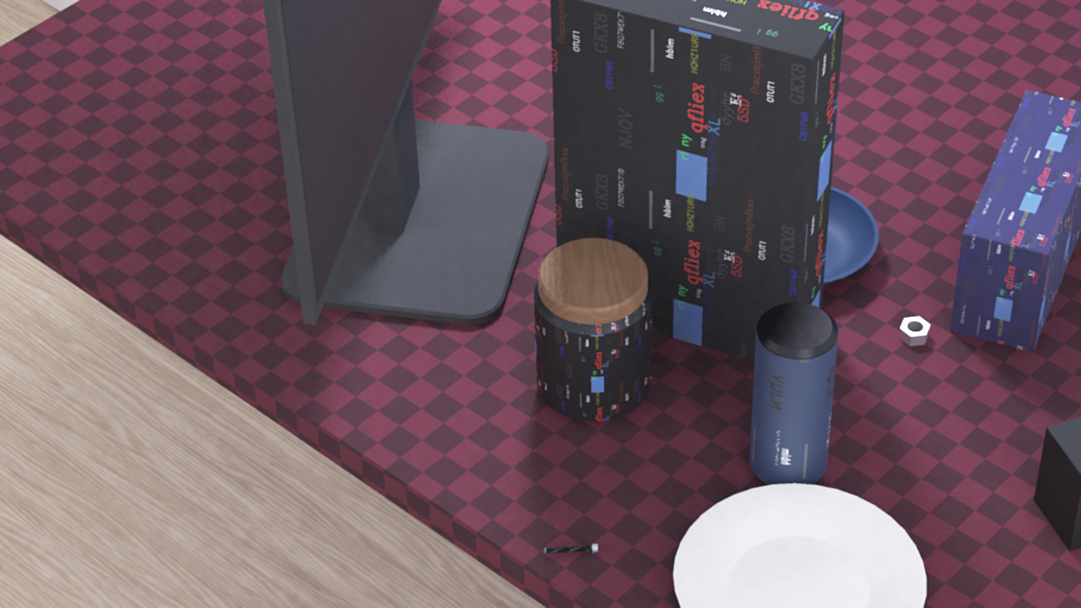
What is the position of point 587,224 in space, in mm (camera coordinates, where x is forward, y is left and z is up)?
(1703, -34, 56)

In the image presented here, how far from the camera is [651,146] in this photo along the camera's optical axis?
1627 mm

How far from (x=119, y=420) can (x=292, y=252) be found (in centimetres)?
109.9

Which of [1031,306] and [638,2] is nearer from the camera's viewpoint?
[638,2]

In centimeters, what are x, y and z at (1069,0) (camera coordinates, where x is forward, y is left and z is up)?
(203.1, -44.9, 25.8)

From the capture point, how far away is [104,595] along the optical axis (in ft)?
8.681

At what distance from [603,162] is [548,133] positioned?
10.44 inches

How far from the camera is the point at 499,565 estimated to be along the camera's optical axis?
160.8 centimetres

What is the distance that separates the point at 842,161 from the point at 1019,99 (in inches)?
6.62

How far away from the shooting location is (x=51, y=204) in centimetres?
186.7

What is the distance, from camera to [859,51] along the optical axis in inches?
78.18

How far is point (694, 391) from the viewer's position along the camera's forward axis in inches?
66.94

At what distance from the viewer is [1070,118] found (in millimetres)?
1764

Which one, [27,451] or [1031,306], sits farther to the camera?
[27,451]

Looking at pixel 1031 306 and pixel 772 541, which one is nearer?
pixel 772 541

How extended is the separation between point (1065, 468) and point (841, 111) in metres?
0.466

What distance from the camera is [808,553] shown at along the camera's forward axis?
5.190 ft
